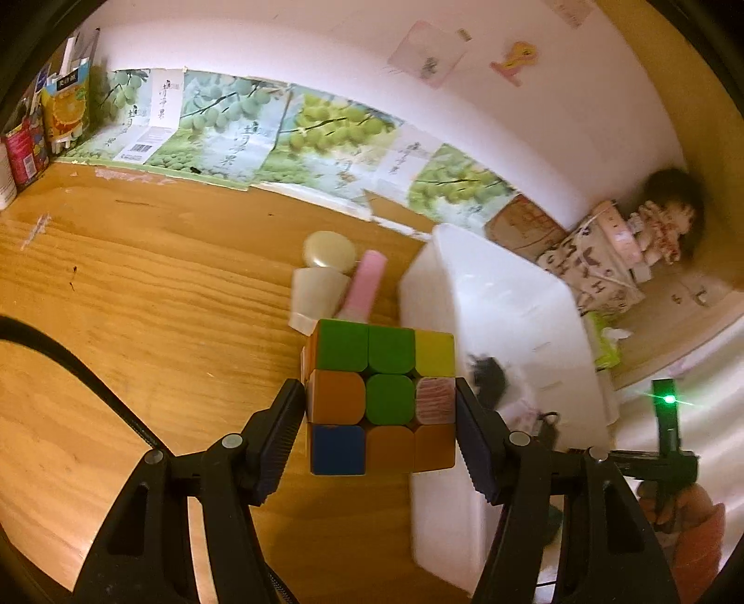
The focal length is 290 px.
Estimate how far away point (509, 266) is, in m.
0.305
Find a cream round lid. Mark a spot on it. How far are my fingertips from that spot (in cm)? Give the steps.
Where the fingertips would meet: pixel (372, 385), depth ≈ 13.1 cm
Cream round lid: pixel (327, 248), depth ≈ 26.9 cm
Ahead = object depth - fingertip depth = 26.9 - 13.1 = 13.8 cm
Right of the fingertips ≈ -4.3 cm
Down from the fingertips ≈ -9.4 cm
Straight-line distance = √(ahead² + right² + down²) = √(13.8² + (-4.3)² + (-9.4)²) = 17.2 cm
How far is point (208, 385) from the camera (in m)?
0.181
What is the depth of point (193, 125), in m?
0.281
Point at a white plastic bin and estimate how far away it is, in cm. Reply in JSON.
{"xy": [502, 307], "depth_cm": 37.6}
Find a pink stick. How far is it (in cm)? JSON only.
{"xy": [368, 283], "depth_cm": 26.3}
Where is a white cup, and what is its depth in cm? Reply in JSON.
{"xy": [316, 297], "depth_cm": 22.9}
